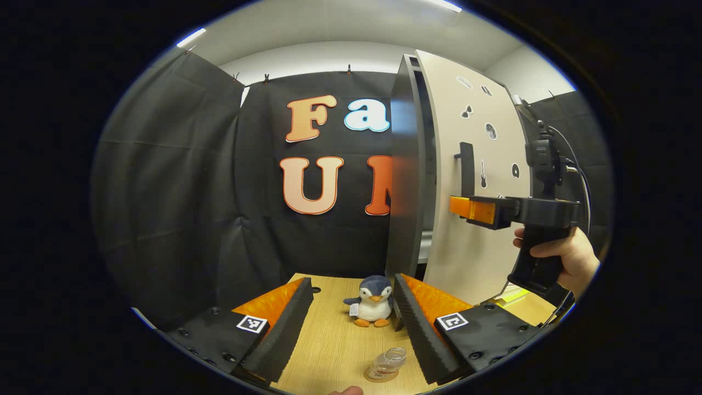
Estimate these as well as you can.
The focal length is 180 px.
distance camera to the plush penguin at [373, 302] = 45 cm.
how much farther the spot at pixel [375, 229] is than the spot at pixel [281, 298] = 70 cm.
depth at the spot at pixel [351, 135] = 82 cm.
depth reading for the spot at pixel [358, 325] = 45 cm.
